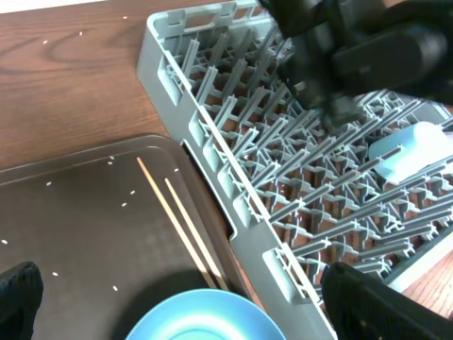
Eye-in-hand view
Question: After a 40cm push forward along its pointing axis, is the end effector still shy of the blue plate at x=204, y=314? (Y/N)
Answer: N

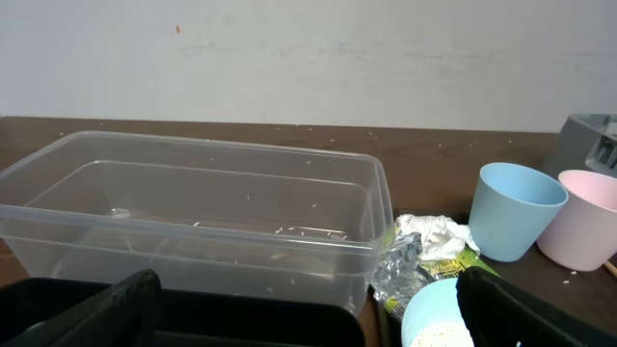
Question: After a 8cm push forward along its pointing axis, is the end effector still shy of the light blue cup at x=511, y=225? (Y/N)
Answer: Y

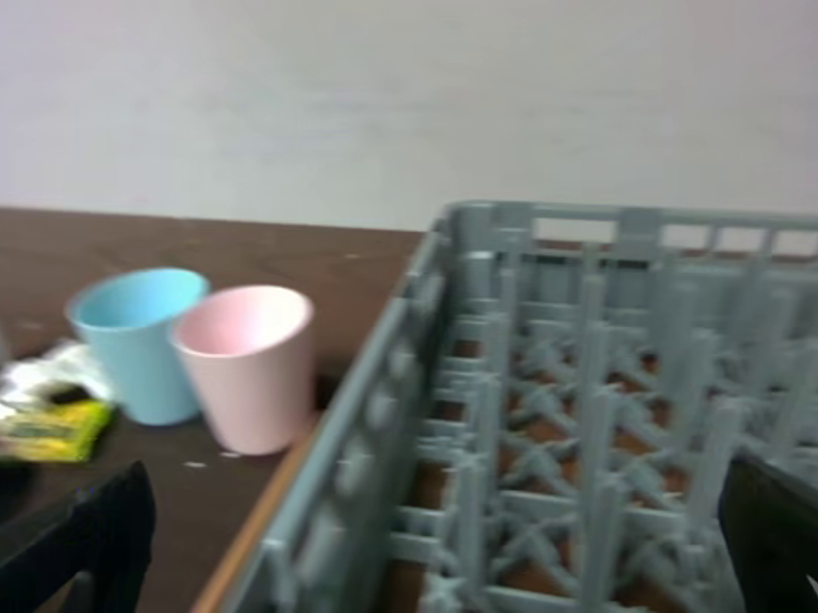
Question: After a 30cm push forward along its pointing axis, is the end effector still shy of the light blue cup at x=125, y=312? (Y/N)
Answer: N

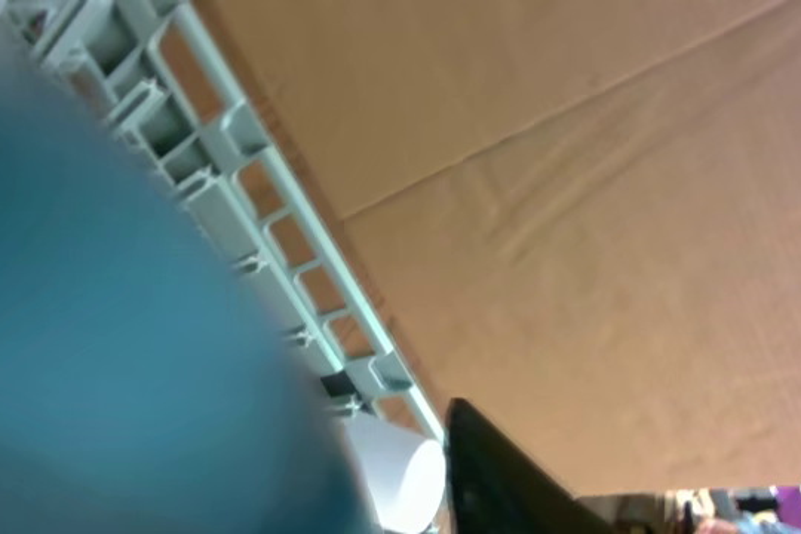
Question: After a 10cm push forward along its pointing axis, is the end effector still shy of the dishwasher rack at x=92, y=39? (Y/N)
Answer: Y

